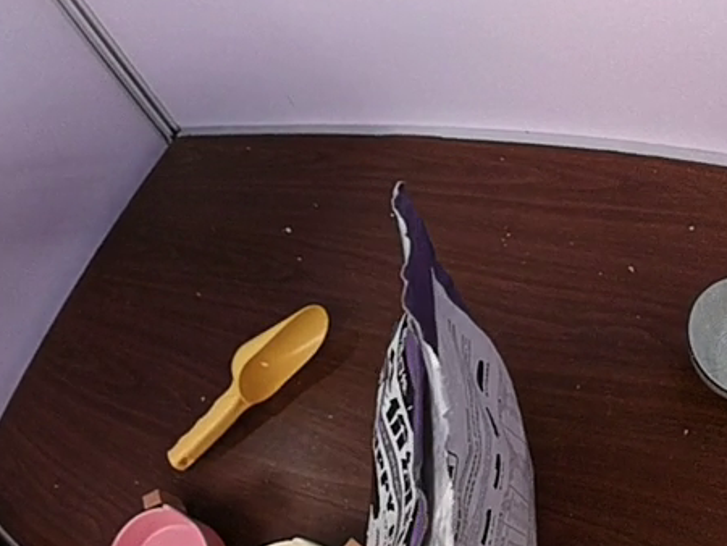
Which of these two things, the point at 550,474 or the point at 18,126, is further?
the point at 18,126

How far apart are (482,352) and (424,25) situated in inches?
17.58

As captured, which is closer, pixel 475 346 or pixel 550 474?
pixel 475 346

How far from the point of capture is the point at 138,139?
94.1cm

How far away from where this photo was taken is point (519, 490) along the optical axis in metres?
0.299

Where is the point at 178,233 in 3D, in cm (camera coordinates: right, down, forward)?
(-27.0, -5.9, 77.2)

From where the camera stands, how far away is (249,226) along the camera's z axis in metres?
0.726

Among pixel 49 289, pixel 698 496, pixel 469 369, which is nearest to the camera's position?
pixel 469 369

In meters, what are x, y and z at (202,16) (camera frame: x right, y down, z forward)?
(-0.229, -0.371, 0.710)

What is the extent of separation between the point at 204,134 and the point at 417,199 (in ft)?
1.499

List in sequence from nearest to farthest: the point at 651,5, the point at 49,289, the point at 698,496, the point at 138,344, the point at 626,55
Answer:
1. the point at 698,496
2. the point at 651,5
3. the point at 626,55
4. the point at 138,344
5. the point at 49,289

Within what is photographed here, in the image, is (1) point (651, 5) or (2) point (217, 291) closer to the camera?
(1) point (651, 5)

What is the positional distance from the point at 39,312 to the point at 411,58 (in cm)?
70.0

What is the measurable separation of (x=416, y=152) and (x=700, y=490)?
20.18 inches

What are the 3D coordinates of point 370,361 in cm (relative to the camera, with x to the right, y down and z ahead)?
(0.7, 8.8, 54.6)

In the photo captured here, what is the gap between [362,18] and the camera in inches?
24.39

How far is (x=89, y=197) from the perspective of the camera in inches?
34.11

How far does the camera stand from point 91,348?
0.703m

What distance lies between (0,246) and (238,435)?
1.696 ft

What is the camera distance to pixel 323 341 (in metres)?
0.578

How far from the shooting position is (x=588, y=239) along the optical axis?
537 mm

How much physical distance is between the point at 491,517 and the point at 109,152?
0.886m

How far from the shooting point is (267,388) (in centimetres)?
54.9
